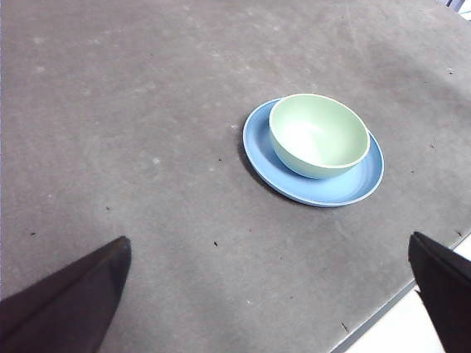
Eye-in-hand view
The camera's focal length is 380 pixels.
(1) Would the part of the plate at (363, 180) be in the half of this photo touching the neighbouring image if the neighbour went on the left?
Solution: no
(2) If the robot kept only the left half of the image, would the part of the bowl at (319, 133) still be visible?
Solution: no
